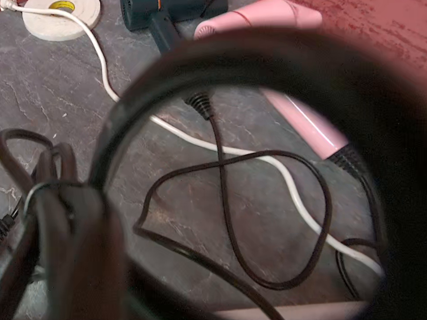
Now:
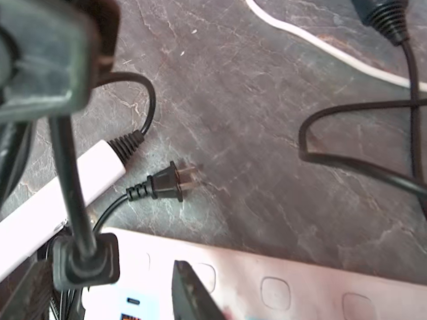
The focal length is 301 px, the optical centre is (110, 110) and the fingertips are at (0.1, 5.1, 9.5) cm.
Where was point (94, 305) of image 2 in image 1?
out of view
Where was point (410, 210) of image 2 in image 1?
[226, 248]
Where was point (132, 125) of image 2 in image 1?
[9, 210]
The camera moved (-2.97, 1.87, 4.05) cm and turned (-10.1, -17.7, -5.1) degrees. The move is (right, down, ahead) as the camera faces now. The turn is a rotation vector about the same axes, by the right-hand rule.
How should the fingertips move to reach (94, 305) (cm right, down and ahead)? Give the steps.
Same point in image 1: out of view, so can't triangulate
Estimated depth: about 19.7 cm
Right of the camera: about -1.1 cm
Down from the camera: about 12.0 cm
Offset = (right, down, depth) - fingertips = (-1.1, 12.0, 19.7) - (0.1, 5.1, 9.5) = (-1.2, 6.9, 10.2) cm
Would closing now pinch that exact spot? no
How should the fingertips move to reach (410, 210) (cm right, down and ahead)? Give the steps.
Same point in image 1: (226, 248)
Lens distortion: small
With the camera's turn undone = (226, 248) rotated by (10.1, 17.7, 5.1) degrees = (324, 221)
Parallax in x = 324 - 410 = -86 px
Pixels from centre = 324 - 110 = 214 px
Depth = (focal length * move right - pixels from centre * move ahead) / parallax = (301 * (-2.97) - 214 * 4.05) / (-86) = (-893.97 - 866.7) / (-86) = -1760.67 / (-86) = 20.5 cm
Right of the camera: about 20.5 cm
Down from the camera: about 6.4 cm
Offset = (right, down, depth) - fingertips = (20.5, 6.4, 20.5) - (0.1, 5.1, 9.5) = (20.4, 1.3, 11.0) cm
Would closing now pinch that exact spot? no
